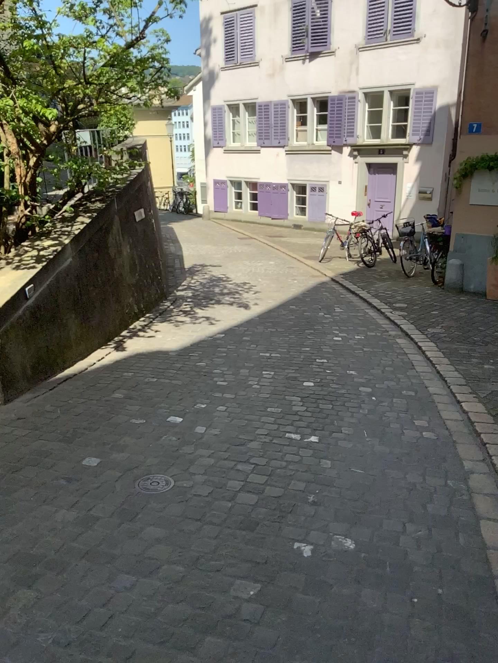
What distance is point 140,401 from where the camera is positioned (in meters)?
3.84

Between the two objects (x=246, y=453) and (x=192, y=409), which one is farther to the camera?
(x=192, y=409)

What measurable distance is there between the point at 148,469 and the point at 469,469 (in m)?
1.75

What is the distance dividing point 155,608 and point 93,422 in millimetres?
1729

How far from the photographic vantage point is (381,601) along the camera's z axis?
6.45 feet

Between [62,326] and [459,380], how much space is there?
10.8 feet

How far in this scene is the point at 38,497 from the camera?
255cm

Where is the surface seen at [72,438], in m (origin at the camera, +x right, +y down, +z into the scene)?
(-1.03, 0.63, 3.20)

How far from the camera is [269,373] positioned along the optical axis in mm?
4621

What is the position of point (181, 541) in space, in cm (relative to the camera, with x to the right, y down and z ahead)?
(-28, 87, 226)

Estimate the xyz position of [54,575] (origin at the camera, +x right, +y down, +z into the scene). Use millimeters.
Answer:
(-722, 908, 2033)

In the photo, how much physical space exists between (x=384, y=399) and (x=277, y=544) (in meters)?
2.09

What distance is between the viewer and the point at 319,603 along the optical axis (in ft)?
6.36

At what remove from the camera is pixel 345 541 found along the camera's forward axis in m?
2.31

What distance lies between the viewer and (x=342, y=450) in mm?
3217

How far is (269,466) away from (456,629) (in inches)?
51.5

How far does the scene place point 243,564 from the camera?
7.00 feet

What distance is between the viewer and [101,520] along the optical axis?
93.7 inches

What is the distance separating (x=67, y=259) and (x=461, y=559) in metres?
3.65
